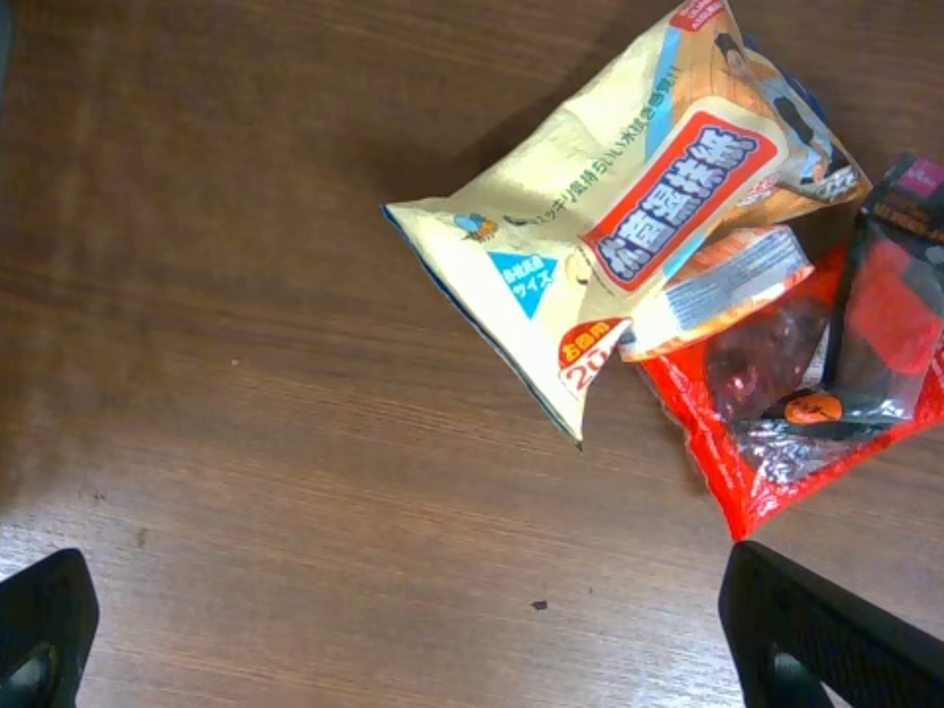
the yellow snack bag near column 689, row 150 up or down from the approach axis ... Up.
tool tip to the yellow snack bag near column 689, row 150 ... 25.4 cm.
